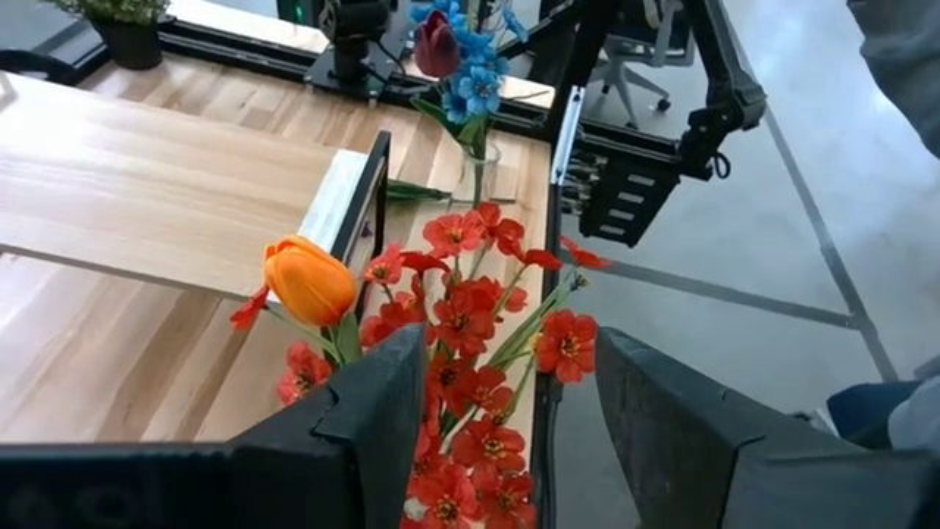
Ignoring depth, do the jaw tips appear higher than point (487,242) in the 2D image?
No
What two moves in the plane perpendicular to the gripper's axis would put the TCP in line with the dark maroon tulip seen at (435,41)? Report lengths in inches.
1.6 left; 3.7 up
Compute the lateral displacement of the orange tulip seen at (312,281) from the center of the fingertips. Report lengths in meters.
0.080 left
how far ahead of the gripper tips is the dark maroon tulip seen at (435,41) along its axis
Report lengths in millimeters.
306
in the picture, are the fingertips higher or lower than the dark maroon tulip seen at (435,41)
Lower
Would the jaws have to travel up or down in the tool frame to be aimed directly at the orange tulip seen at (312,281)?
down
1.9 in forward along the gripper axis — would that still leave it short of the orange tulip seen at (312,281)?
Yes
